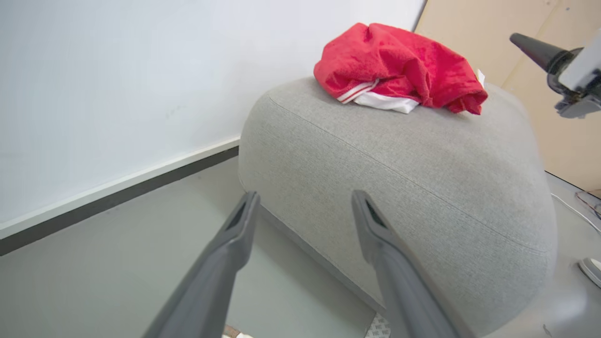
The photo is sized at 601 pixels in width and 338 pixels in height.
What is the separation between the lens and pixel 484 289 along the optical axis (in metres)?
0.287

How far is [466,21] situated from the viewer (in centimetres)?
105.0

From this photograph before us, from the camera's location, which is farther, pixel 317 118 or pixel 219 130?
pixel 219 130

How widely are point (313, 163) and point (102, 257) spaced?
47.8 cm

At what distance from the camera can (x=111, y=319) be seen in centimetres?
38.3

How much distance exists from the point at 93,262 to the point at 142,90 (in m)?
0.367

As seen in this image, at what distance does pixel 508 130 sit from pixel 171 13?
70.4cm

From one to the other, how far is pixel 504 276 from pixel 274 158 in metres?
0.374

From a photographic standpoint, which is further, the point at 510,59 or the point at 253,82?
the point at 510,59

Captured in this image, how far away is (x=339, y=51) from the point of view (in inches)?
15.67

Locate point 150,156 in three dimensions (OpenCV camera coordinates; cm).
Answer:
(-37.5, -5.9, 56.2)

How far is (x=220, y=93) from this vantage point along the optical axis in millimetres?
621

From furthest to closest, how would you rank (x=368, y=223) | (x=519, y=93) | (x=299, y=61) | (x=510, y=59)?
(x=519, y=93) → (x=510, y=59) → (x=299, y=61) → (x=368, y=223)

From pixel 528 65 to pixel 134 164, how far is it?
1800mm

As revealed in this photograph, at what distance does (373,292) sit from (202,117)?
1.910 ft

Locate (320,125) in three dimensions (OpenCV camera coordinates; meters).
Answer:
(0.034, -0.090, 0.379)

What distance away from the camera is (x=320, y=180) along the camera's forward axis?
1.232ft

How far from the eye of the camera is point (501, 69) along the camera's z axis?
3.610 ft

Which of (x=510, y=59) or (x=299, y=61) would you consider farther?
(x=510, y=59)

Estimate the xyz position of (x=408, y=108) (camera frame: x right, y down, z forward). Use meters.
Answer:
(0.190, -0.125, 0.398)

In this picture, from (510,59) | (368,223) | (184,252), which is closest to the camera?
(368,223)

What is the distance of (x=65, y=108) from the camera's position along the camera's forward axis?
386mm

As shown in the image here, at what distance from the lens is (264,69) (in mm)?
691
